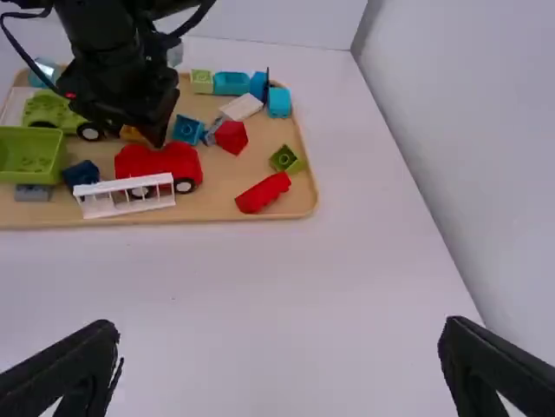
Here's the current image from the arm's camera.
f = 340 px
To center the gripper on the green box seen at column 31, row 151, go left or right?
left
Lateral shift needed to align the end effector with the red car seen at column 176, row 158, in mm? Leave out the unit. Count right as positive.
-122
How far is the wooden tray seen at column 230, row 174 displaced sideways from the gripper fingers, in mm? Leave out the unit. Positive means right.
-65
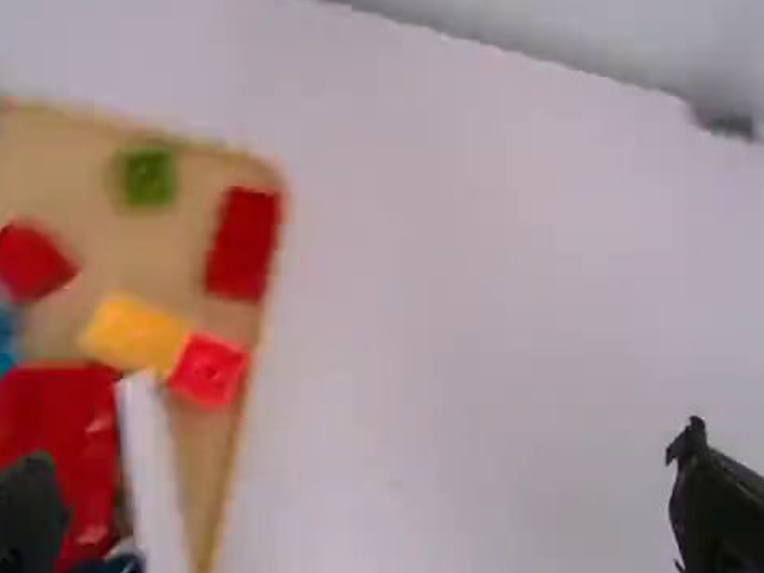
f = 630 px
To center the gripper on the pale yellow block seen at column 129, row 334, go left or right?
left
Lateral shift needed to align the end effector with the red block seen at column 246, row 233, in mm? Leave out the unit. Positive means right.
-69
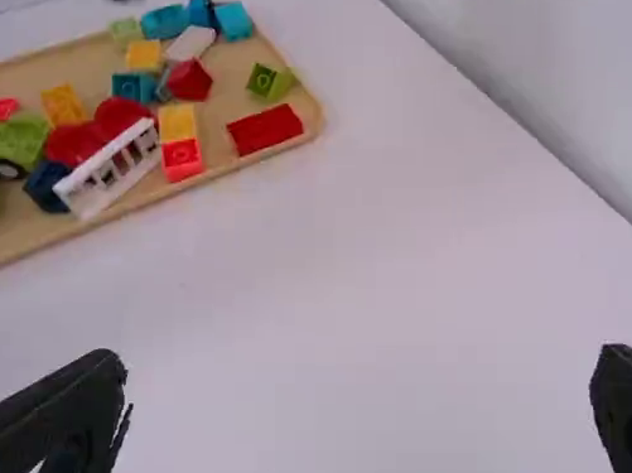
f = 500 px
To center the gripper on the red block seen at column 264, row 130, go left or right?
left
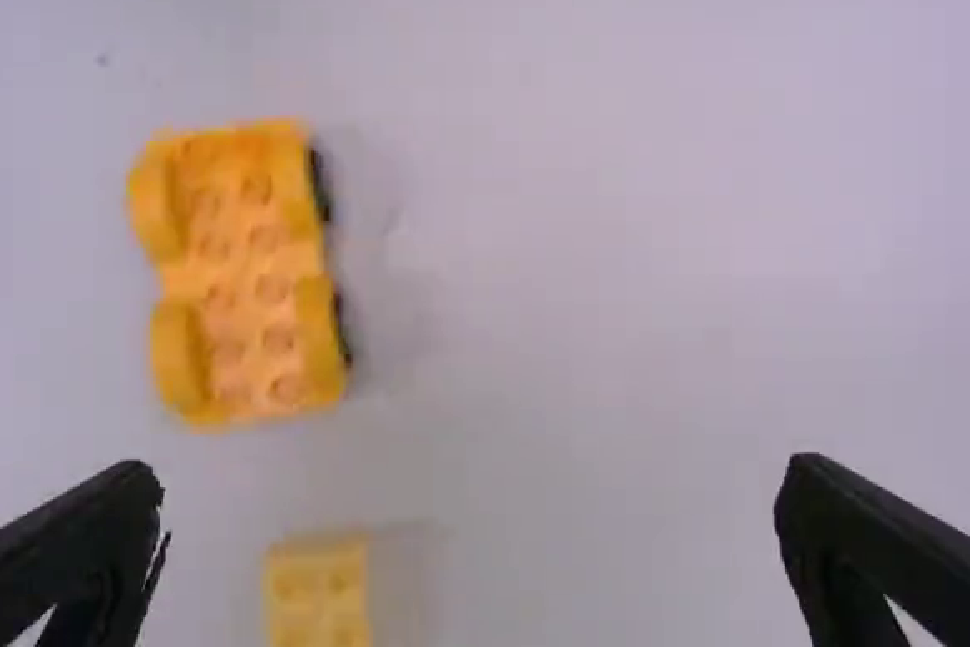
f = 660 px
To center the gripper on the small yellow block seen at column 316, row 579, go left or right?
left
